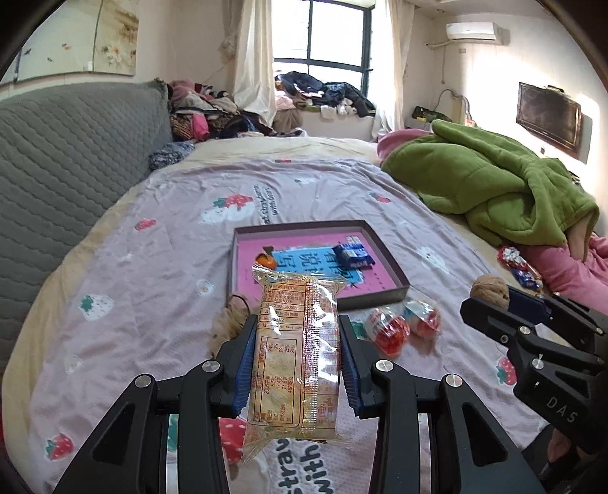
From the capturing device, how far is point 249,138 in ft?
4.88

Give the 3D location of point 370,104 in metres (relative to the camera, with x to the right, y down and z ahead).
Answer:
(0.938, -2.101, 2.550)

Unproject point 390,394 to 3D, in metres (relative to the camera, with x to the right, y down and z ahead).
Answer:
(0.029, 0.043, 0.063)

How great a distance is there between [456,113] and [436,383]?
391.1 cm

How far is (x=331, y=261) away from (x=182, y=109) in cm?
180.2

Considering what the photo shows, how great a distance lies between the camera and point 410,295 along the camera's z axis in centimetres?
38.8

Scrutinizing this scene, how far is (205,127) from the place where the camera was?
4.887 feet

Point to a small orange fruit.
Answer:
(265, 260)

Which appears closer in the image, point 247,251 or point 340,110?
point 247,251

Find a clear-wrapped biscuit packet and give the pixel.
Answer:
(296, 353)

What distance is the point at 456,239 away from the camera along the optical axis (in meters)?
0.54

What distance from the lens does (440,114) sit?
235.9 cm

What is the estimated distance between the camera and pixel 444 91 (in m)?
2.19

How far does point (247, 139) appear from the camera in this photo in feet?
4.80

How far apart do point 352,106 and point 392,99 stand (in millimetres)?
515

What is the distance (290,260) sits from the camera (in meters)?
0.46

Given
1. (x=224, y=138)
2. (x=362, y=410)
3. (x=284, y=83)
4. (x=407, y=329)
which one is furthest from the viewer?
(x=284, y=83)

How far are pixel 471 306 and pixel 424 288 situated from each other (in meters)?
0.32

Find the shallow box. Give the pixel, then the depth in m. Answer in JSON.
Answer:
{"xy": [395, 272], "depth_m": 0.420}

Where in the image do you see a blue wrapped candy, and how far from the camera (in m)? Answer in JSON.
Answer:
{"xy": [353, 255], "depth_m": 0.435}
